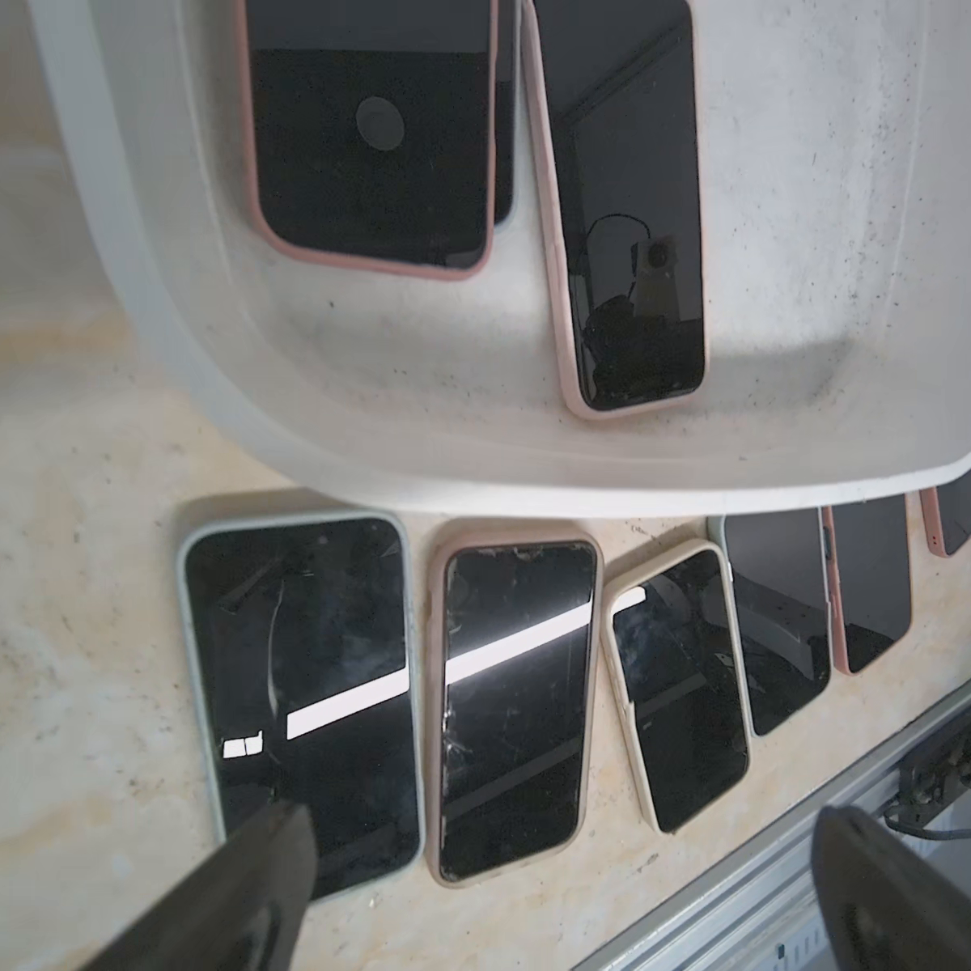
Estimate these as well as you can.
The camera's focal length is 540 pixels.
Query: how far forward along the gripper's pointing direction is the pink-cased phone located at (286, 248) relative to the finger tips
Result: 11.9 cm
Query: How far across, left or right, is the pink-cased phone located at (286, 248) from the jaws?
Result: Left 7.8 cm
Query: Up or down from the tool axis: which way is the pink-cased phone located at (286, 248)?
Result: Up
